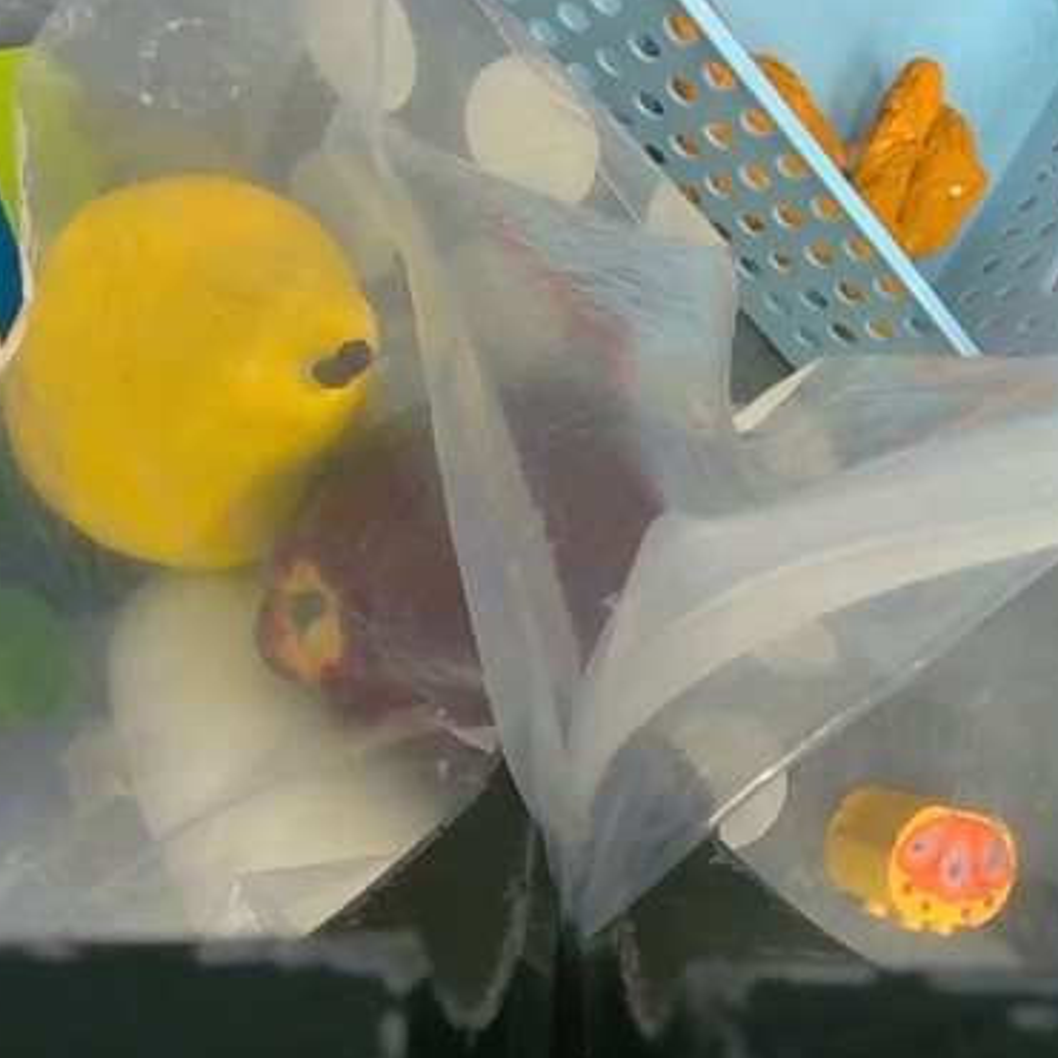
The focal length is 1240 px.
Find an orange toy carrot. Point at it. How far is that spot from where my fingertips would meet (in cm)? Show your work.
Where the fingertips would meet: pixel (575, 724), depth ≈ 14.9 cm
Orange toy carrot: pixel (910, 135), depth ≈ 39.1 cm
Ahead = object depth - fingertip depth = 39.1 - 14.9 = 24.2 cm
Right of the fingertips ≈ 10.3 cm
Down from the fingertips ≈ -15.6 cm
Total distance = sqrt(ahead^2 + right^2 + down^2) = sqrt(24.2^2 + 10.3^2 + (-15.6)^2) = 30.6 cm
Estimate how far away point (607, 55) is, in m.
0.31
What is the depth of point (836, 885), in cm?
42.2
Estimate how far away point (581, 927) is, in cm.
8.4
